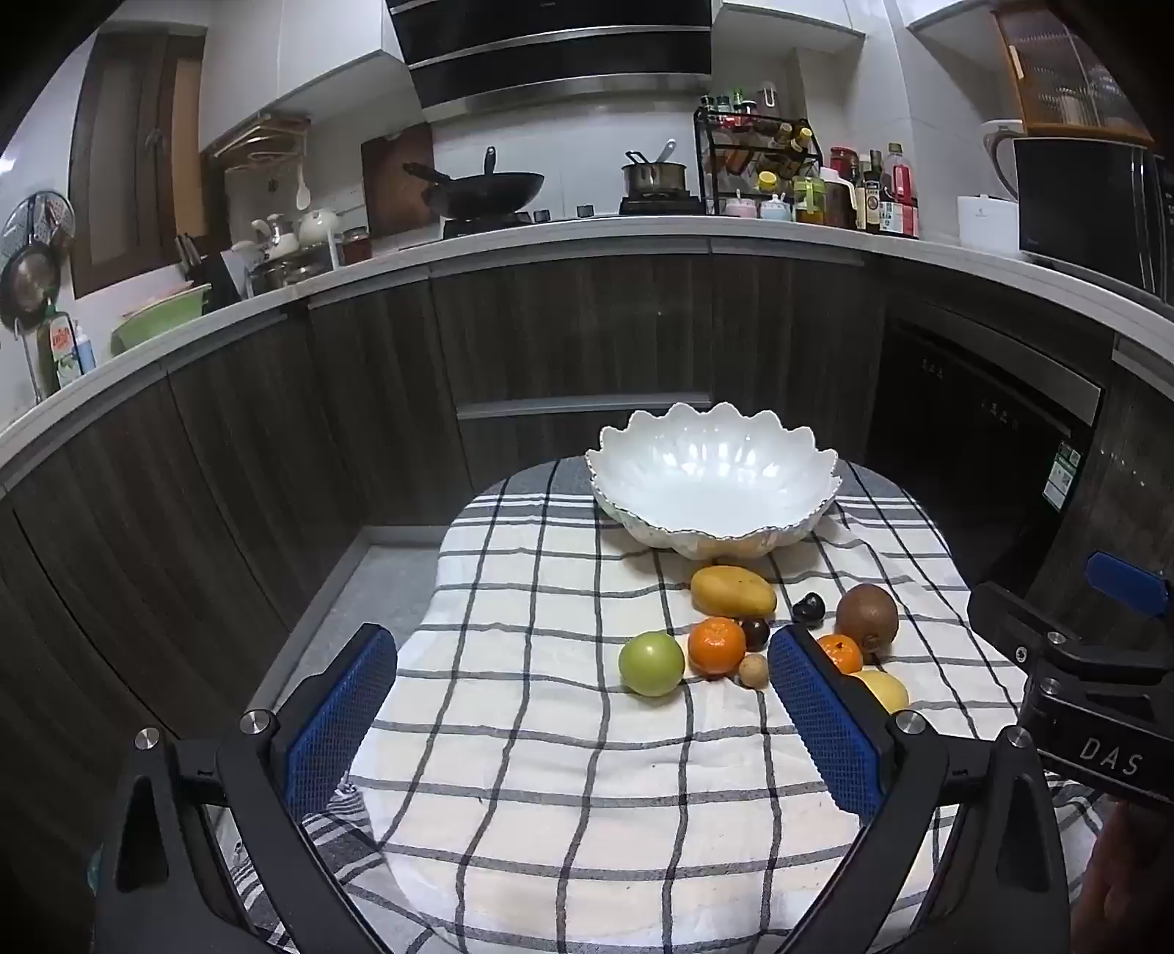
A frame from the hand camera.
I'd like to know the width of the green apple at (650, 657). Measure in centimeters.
That'd be about 4.7 cm.
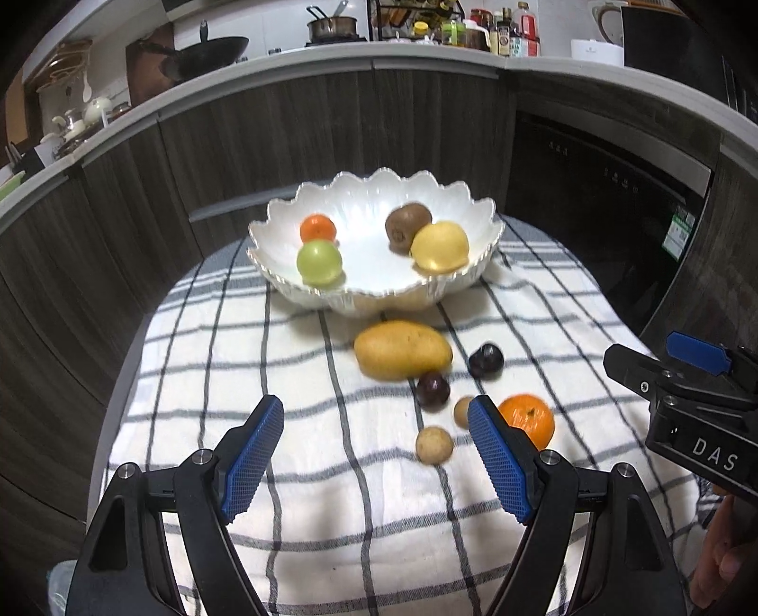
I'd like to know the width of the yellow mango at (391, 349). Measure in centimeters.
That'd be about 4.7 cm.
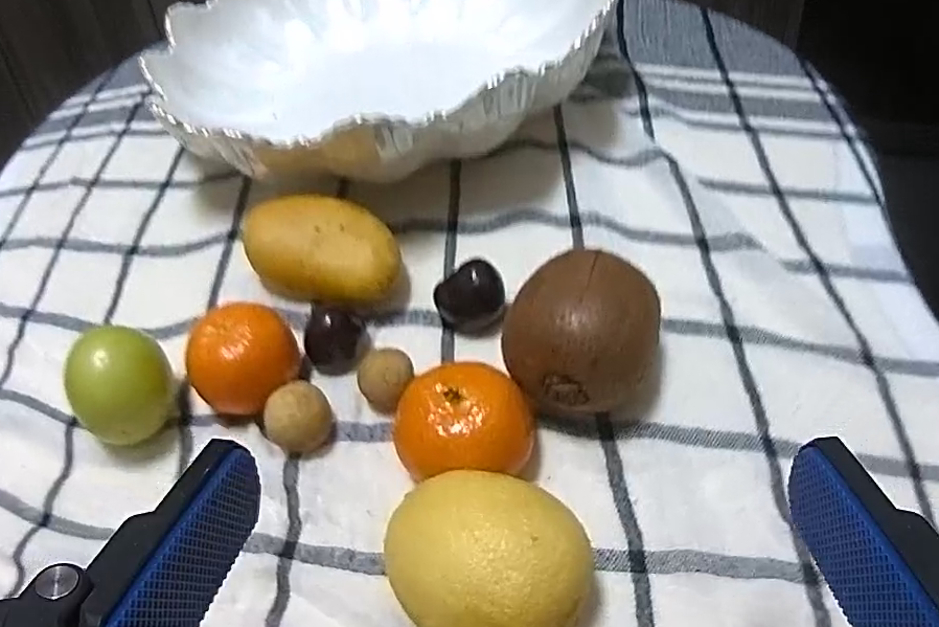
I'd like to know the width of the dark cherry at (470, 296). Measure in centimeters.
That'd be about 2.8 cm.
